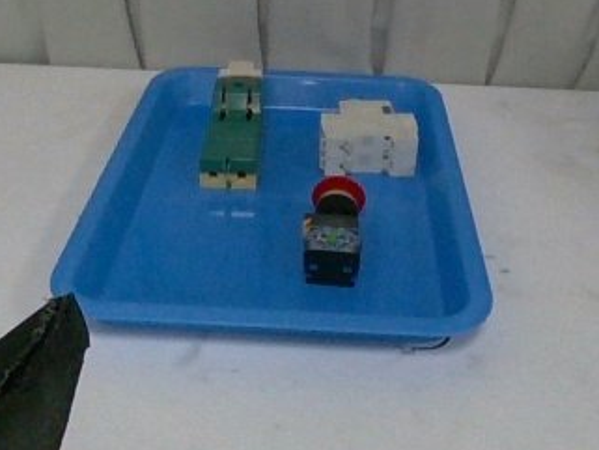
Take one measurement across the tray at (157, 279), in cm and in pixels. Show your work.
Real size: about 26.2 cm
Edge pixels: (96, 189), (472, 215)
Apparent size = sqrt((472 - 96)^2 + (215 - 189)^2) = 377 px
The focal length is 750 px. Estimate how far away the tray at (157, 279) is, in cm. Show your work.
Distance from the camera = focal length * real size / apparent size = 750 * 26.2 / 377 = 52.1 cm
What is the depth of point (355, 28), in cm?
69.9
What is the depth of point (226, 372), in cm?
42.6
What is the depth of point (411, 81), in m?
0.689
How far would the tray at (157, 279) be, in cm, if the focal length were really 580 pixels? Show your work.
Distance from the camera = focal length * real size / apparent size = 580 * 26.2 / 377 = 40.3 cm
